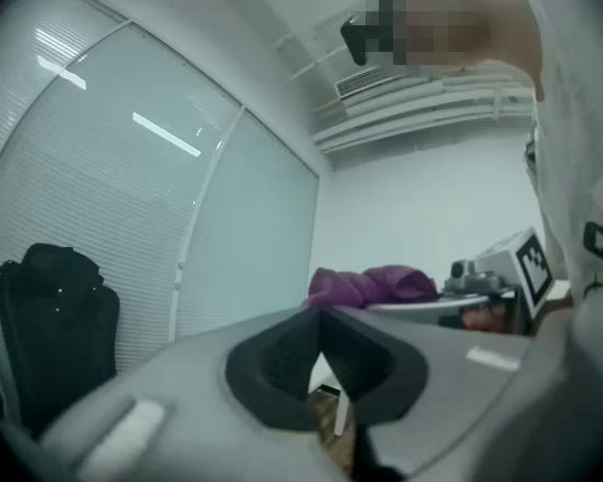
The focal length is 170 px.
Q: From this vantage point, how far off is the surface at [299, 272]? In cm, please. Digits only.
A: 156.6
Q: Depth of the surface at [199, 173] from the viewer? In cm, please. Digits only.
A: 86.7
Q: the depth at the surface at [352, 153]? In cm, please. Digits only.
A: 193.5
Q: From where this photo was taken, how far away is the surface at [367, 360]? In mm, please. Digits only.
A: 68
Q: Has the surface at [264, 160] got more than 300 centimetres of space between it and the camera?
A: Nope
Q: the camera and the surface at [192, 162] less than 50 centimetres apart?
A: Nope
